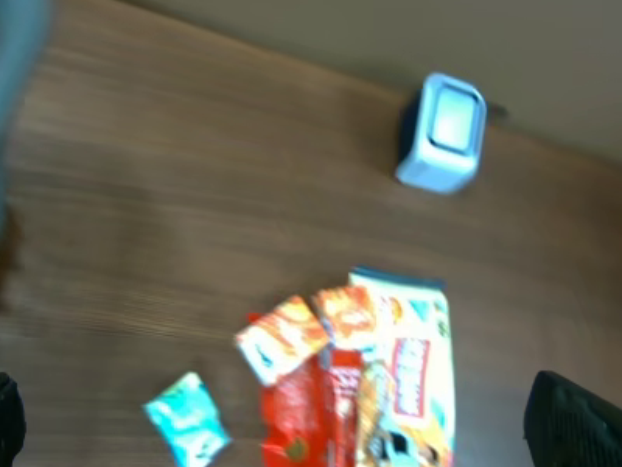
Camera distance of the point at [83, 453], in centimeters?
Looks like 41.3 cm.
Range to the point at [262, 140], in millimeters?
It's 588 mm away.
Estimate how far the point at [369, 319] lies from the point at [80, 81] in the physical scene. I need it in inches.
Best guess: 15.4 in.
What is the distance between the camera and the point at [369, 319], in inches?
19.8 in from the camera.
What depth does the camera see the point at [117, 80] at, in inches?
Close to 21.1 in.
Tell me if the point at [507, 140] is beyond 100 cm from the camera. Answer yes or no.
no
